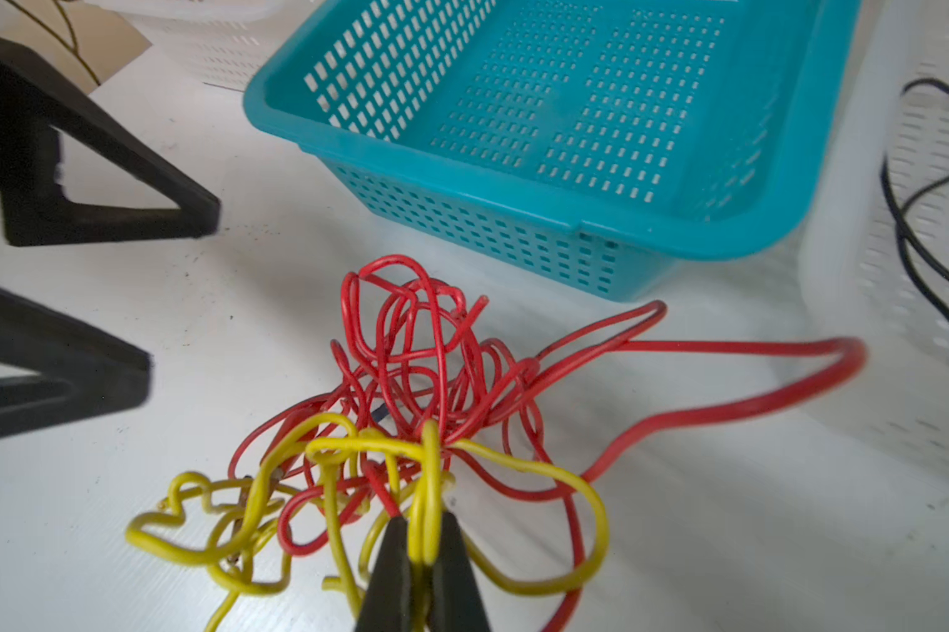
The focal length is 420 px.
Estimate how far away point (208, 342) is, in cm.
29.2
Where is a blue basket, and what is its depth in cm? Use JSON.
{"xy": [569, 103], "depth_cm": 32.3}
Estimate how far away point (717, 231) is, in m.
0.134
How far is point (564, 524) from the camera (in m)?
0.196
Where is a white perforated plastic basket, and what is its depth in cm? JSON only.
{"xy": [231, 20], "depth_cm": 29.5}
